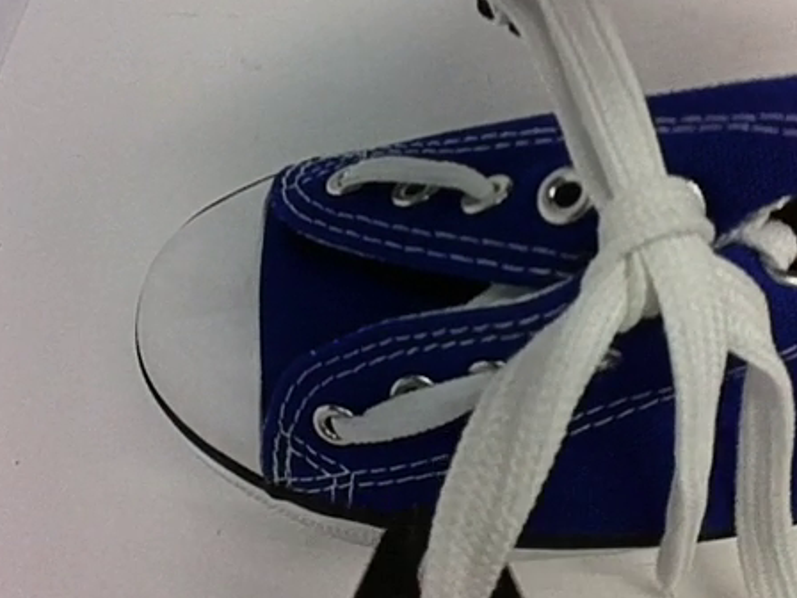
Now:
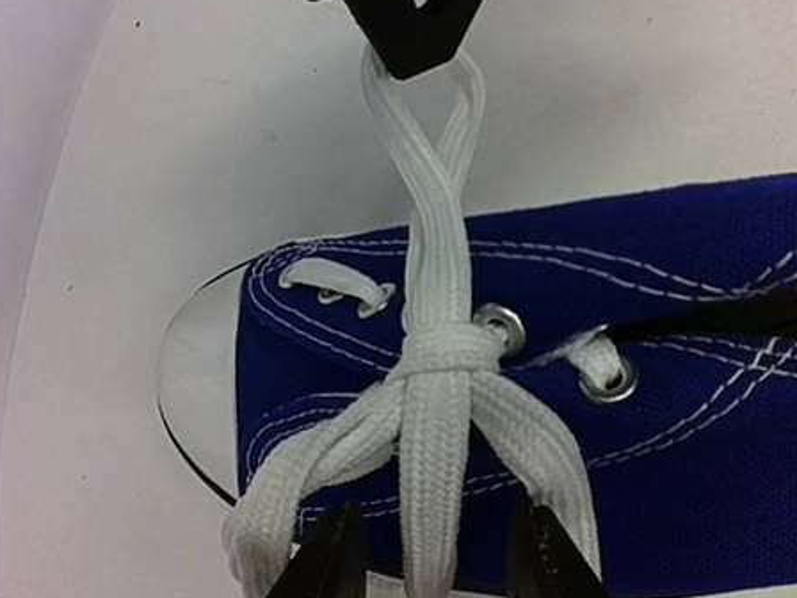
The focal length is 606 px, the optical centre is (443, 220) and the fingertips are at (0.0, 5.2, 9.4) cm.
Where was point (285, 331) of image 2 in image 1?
[346, 243]
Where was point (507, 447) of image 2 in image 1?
[737, 330]
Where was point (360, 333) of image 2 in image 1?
[471, 230]
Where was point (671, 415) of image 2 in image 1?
out of view
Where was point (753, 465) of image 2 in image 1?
out of view
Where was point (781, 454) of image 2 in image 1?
out of view
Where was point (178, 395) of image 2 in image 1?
[170, 344]
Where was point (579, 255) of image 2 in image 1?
[766, 121]
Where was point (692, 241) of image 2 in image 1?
out of view
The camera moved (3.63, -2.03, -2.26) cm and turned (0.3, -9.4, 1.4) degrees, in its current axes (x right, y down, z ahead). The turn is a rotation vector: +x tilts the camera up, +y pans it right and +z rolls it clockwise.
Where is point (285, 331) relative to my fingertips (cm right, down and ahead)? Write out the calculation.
Match in image 1: (346, 243)
Lens distortion: small
With the camera's turn undone = (346, 243) rotated by (-0.3, 9.4, -1.4) degrees = (447, 247)
Parallax in x = 447 − 285 = 162 px
Pixels from centre = 447 − 443 = 4 px
Depth = (focal length × move right − pixels from centre × move ahead) ÷ parallax = (606 × 3.63 − 4 × (-2.26)) ÷ 162 = (2199.78 − (-9.04)) ÷ 162 = 2208.82 ÷ 162 = 13.6 cm
Right of the camera ≈ -3.7 cm
Down from the camera ≈ 2.6 cm
From the fingertips = (right, down, depth) − fingertips = (-3.7, 2.6, 13.6) − (0.0, 5.2, 9.4) = (-3.7, -2.6, 4.2) cm
Between the fingers? no
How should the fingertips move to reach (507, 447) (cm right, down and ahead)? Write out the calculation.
Match in image 1: (737, 330)
Lens distortion: large, but it mostly cancels out here
With the camera's turn undone = (737, 330) rotated by (-0.3, 9.4, -1.4) degrees = (875, 335)
Parallax in x = 875 − 507 = 368 px
Pixels from centre = 875 − 443 = 432 px
Depth = (focal length × move right − pixels from centre × move ahead) ÷ parallax = (606 × 3.63 − 432 × (-2.26)) ÷ 368 = (2199.78 − (-976.32)) ÷ 368 = 3176.1 ÷ 368 = 8.6 cm
Right of the camera ≈ 1.0 cm
Down from the camera ≈ 3.4 cm
From the fingertips = (right, down, depth) − fingertips = (1.0, 3.4, 8.6) − (0.0, 5.2, 9.4) = (1.0, -1.8, -0.8) cm
Between the fingers? no
